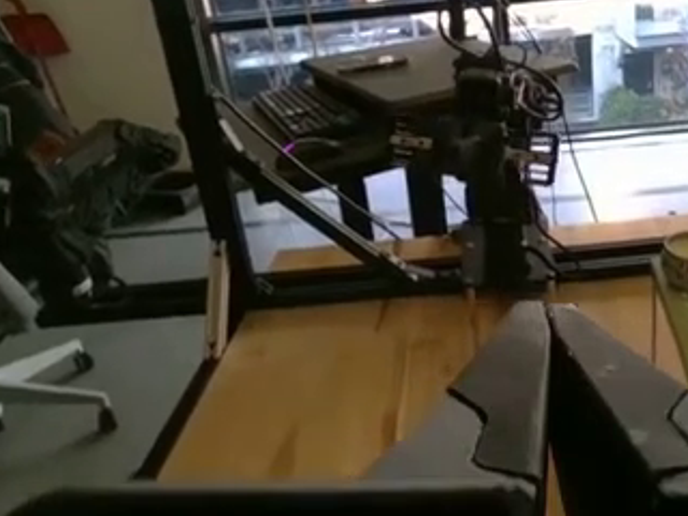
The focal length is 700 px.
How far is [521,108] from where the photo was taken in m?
0.72

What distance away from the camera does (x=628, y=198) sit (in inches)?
120.08

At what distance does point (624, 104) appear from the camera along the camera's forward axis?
3606 millimetres

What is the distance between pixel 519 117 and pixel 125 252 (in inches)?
119.05

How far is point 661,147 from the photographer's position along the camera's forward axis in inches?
139.25

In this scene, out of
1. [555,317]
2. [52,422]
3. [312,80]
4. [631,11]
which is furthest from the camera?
[631,11]

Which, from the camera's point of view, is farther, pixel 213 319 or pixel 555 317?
pixel 213 319

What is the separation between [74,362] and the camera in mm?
2585

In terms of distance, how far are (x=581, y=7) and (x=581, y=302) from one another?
10.168ft

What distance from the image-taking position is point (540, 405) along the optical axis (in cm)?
7.0

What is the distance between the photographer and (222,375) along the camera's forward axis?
34.55 inches

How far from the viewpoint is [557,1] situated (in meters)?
3.48

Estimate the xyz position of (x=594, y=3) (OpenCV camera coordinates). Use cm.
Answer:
(131.5, -135.1, 343.6)

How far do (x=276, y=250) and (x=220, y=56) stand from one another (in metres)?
3.16

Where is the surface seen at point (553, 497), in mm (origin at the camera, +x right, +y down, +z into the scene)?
(182, 209, 596)

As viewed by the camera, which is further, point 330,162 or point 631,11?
point 631,11

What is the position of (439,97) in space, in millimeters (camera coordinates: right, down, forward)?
(192, -320, 1369)

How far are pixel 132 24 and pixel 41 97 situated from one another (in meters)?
2.00

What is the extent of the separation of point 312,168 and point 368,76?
0.38 metres

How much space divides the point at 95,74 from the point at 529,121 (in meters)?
3.64

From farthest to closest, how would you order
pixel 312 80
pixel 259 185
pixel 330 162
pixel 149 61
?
pixel 149 61 → pixel 312 80 → pixel 330 162 → pixel 259 185

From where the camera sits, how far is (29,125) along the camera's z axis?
195.0cm

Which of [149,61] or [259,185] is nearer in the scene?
[259,185]
